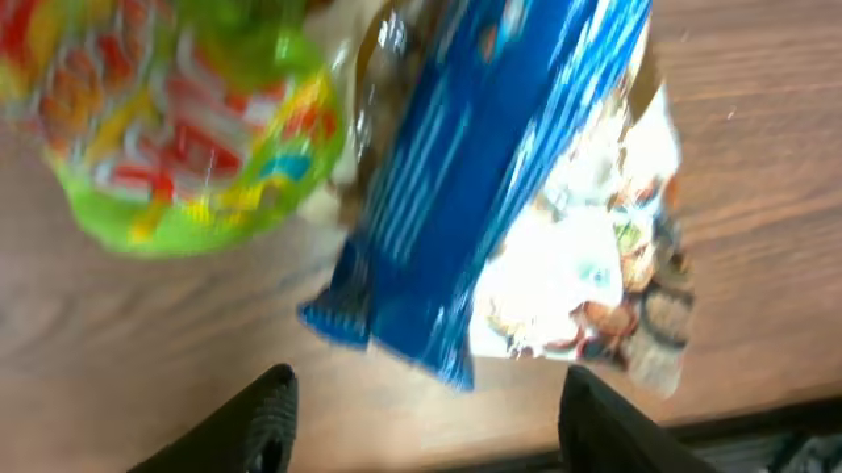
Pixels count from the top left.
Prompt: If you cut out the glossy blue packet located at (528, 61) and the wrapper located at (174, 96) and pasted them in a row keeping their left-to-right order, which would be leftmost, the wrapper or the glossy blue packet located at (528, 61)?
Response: the wrapper

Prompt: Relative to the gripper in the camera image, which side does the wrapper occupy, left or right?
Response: left

